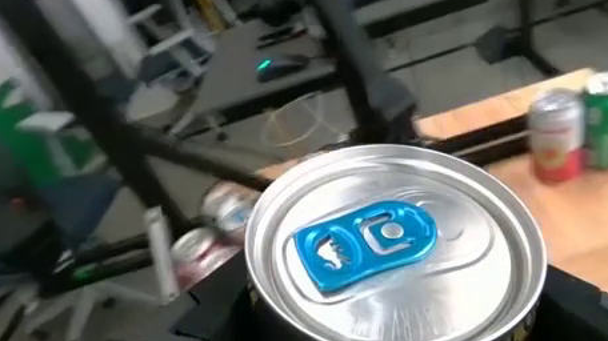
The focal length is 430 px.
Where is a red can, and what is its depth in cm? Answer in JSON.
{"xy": [558, 112], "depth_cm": 54.7}
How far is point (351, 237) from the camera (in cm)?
7.4
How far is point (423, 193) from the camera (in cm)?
8.1
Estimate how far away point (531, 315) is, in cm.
6.8
